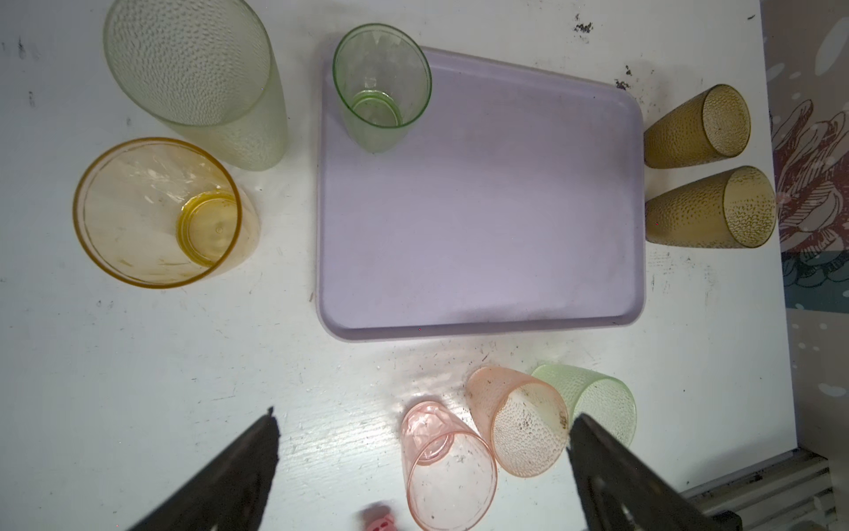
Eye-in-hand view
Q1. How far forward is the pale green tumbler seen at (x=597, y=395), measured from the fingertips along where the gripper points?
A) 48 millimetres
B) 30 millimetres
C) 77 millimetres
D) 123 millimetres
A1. D

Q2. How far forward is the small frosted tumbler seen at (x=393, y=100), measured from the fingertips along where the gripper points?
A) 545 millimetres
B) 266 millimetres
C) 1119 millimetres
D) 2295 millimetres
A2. B

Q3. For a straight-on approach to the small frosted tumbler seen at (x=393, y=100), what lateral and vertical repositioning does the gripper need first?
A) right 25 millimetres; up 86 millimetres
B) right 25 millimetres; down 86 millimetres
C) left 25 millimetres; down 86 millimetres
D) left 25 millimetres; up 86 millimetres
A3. D

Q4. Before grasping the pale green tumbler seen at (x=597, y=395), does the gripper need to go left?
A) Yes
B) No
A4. B

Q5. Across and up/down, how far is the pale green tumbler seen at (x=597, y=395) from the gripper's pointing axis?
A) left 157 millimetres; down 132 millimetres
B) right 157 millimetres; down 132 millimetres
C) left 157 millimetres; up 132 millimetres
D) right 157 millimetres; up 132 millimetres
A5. B

